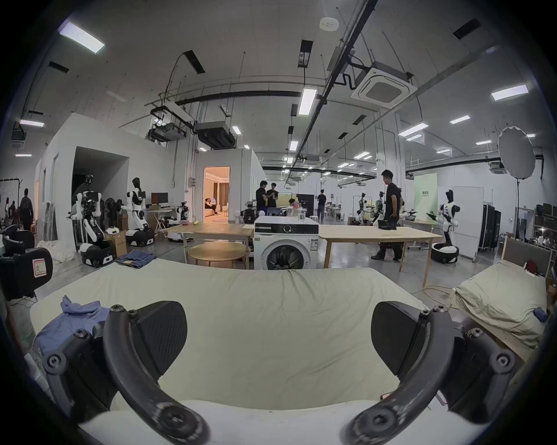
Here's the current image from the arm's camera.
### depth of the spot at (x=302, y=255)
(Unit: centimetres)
I'd say 149.7 centimetres.

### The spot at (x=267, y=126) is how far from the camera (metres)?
Roughly 7.437 metres.

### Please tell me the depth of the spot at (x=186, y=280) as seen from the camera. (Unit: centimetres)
Roughly 82.3 centimetres.

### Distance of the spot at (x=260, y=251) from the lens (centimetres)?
About 146.9 centimetres from the camera.

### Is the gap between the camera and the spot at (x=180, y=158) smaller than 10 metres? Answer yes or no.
yes

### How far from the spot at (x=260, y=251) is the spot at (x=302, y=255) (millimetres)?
Around 381 millimetres.

